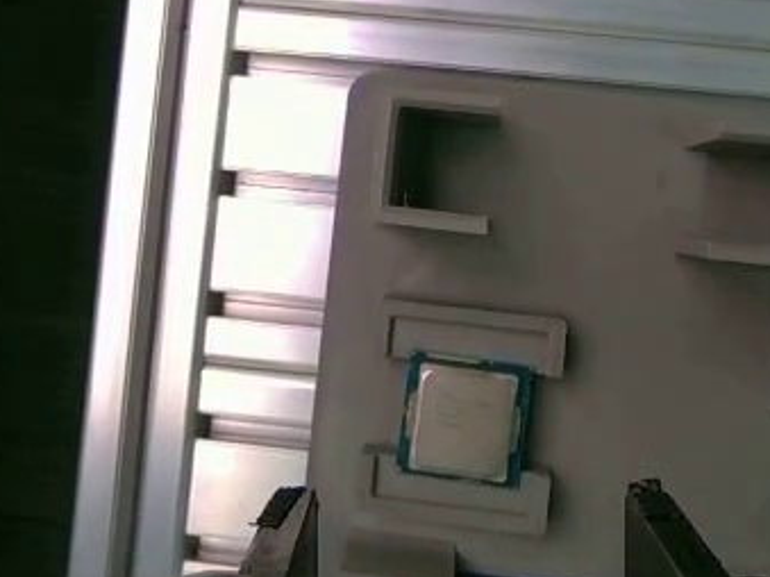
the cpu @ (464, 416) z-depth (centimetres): 26.9
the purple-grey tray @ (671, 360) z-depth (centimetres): 28.1
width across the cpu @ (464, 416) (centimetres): 3.7
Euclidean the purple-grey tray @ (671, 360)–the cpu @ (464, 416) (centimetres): 6.8
